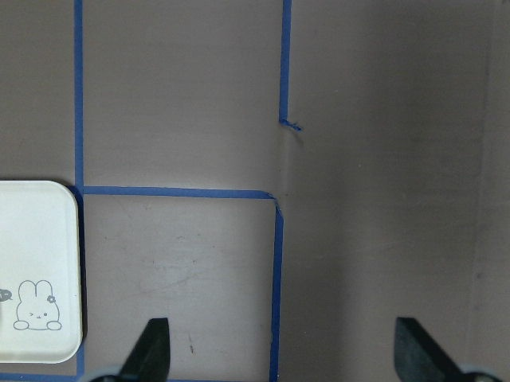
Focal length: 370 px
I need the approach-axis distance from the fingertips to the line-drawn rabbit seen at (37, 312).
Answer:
277 millimetres.
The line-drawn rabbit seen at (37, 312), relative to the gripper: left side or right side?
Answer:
Left.
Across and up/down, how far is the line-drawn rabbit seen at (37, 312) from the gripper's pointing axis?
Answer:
Left 283 millimetres, then down 122 millimetres.
